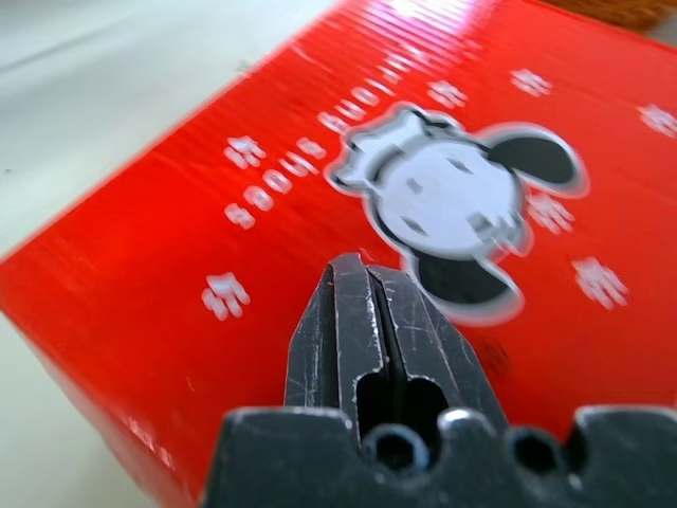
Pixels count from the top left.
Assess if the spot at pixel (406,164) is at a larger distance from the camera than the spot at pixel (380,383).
yes

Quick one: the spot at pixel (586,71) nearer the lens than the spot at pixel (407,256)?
no

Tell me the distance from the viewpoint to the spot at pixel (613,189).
It's roughly 12.7 cm from the lens.

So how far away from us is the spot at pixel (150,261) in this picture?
10.9 cm or so.

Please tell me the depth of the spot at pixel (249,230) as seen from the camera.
11.7 cm, roughly.

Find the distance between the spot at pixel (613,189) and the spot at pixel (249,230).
Roughly 11.1 cm in a straight line.

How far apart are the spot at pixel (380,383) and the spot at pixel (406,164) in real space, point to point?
My estimate is 8.3 cm.

